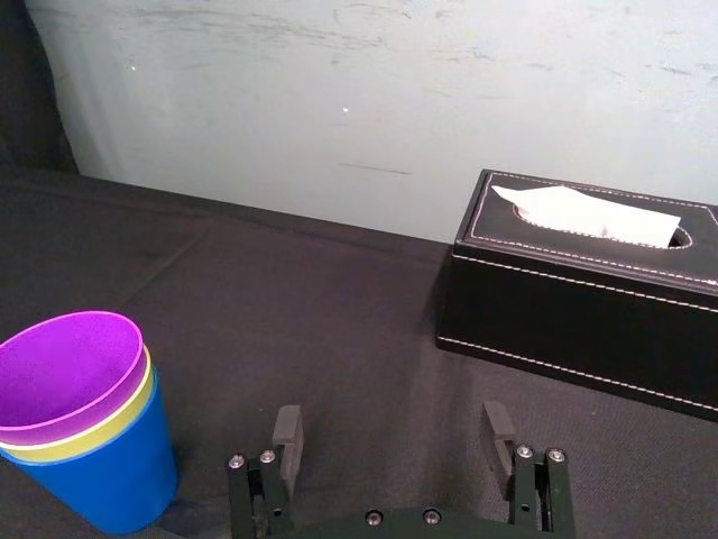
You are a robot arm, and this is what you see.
Q1. How far back from the lens is the spot at (572, 478) (centimeters)? Leave out the unit.
A1. 25.4

Q2. farther from camera: the spot at (542, 116) or the spot at (588, 277)?
A2. spot at (542, 116)

Q3. What's the camera depth reading for the spot at (82, 472) (centimeters)? Leave out the unit.
A3. 17.5

Q4. Distance of the spot at (591, 266) from the lens (centimeters)? Leave out the unit.
A4. 26.0

Q5. How far away from the viewer does the spot at (76, 250) sit (centimeters)? Leave out the unit.
A5. 43.0

Q6. Checking: how far is the spot at (76, 250) from the spot at (542, 116) (centimeters)? Leave out the unit.
A6. 57.9

